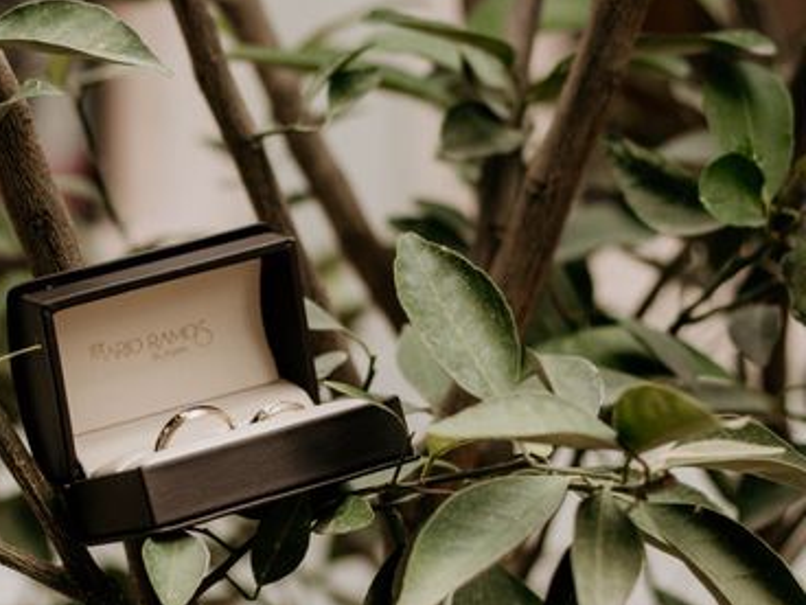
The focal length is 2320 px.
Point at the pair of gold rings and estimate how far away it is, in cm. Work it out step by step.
Position in the image: (215, 413)
Endpoints: (158, 430), (305, 406)
Apparent span = √((305 - 158)² + (430 - 406)²) = 149 px
Real span ≈ 4.1 cm
Distance from the camera = focal length × real span / apparent span = 2320 × 4.1 / 149 = 63.8 cm
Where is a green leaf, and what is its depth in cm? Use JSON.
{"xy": [68, 33], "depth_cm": 59.8}
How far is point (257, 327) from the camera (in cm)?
67.1
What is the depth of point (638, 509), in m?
0.578
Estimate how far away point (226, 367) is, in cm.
67.1
